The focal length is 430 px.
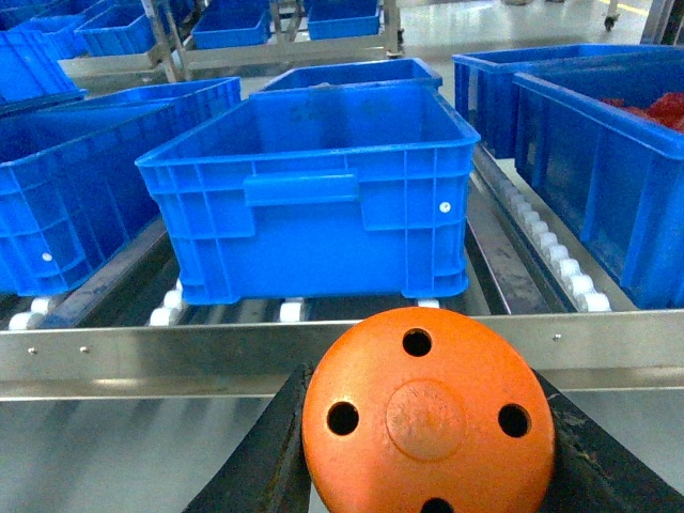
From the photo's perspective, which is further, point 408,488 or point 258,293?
point 258,293

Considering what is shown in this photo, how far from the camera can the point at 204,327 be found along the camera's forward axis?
41.1 centimetres

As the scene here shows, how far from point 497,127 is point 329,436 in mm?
865

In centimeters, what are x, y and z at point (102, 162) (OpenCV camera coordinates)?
(-33.7, -14.0, 58.4)

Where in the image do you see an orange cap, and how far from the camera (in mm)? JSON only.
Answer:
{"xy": [428, 416], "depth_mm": 69}

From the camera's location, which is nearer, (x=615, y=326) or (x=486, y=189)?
(x=615, y=326)

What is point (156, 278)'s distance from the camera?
62.1 cm

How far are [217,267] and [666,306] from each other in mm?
453

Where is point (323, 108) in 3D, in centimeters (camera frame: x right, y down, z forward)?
(-4.5, -28.4, 77.3)

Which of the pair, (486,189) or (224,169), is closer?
(224,169)

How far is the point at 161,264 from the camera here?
0.607 meters

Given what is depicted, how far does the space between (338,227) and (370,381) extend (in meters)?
0.350

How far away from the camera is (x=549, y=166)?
64.9cm

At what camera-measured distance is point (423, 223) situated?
41.1cm

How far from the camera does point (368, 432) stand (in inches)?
2.76

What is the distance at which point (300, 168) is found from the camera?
39.0cm

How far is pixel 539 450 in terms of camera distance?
70mm

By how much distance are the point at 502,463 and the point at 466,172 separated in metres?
0.348
